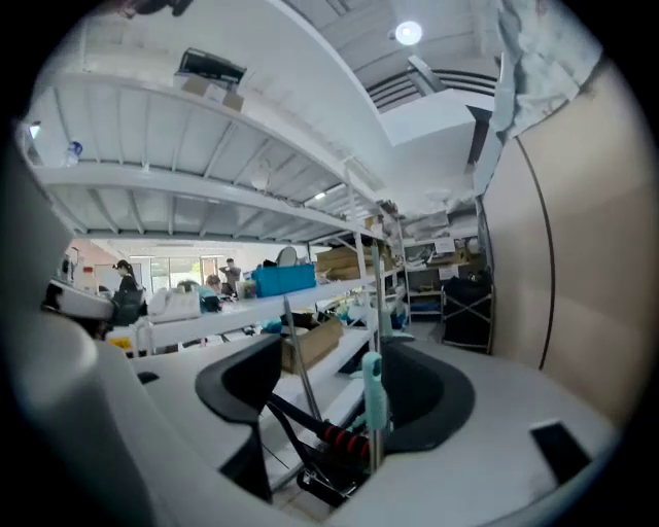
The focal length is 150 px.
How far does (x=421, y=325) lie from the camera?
231.1 cm

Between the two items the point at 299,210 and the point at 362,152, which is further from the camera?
the point at 362,152

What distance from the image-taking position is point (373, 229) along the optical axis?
6.405 feet

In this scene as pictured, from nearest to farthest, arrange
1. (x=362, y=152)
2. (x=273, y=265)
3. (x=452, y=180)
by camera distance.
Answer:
(x=273, y=265) → (x=362, y=152) → (x=452, y=180)

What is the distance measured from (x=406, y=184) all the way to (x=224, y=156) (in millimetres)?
2851

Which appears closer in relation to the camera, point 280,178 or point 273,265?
point 273,265

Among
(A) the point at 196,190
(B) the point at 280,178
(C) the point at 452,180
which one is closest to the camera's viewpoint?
(A) the point at 196,190

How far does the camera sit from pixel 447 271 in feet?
6.92

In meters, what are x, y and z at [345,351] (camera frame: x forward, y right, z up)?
(0.905, 0.100, -0.570)

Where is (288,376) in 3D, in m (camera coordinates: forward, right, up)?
(0.682, -0.211, -0.590)

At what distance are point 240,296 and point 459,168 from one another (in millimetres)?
3428

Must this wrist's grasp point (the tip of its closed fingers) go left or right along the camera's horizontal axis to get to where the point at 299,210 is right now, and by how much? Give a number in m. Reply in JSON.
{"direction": "left", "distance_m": 0.142}

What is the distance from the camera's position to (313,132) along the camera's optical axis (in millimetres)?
1680

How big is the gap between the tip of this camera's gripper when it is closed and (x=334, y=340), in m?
0.92

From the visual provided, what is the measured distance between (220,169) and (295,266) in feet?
2.75

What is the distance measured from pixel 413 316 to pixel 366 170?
284.2 cm

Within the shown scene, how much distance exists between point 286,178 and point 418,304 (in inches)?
103.74

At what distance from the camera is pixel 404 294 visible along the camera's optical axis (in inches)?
95.10

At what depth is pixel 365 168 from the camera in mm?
2521

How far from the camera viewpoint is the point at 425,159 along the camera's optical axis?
179.5 cm

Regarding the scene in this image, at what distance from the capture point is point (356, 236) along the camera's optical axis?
1.24 metres

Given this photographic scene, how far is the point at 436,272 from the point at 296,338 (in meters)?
2.55

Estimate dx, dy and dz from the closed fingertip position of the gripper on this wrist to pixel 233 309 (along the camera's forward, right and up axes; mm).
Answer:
(382, -336, -116)

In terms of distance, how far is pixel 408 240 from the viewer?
8.322ft

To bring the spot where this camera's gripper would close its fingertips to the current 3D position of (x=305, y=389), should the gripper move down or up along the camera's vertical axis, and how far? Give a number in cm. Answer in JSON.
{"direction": "down", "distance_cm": 47.4}

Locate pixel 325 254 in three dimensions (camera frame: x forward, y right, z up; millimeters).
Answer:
(1473, -37, 69)
